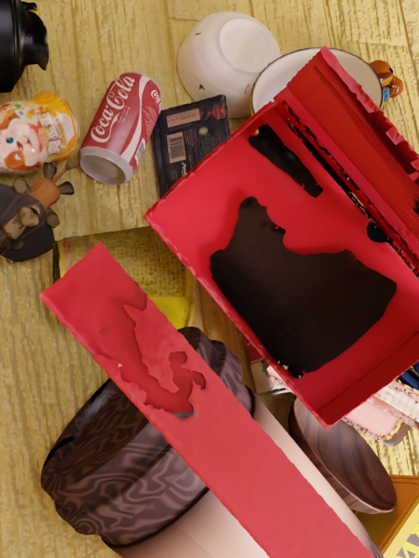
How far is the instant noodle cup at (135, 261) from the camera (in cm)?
60.4
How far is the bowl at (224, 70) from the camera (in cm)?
72.0
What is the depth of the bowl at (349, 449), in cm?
63.0
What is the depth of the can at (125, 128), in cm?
66.1
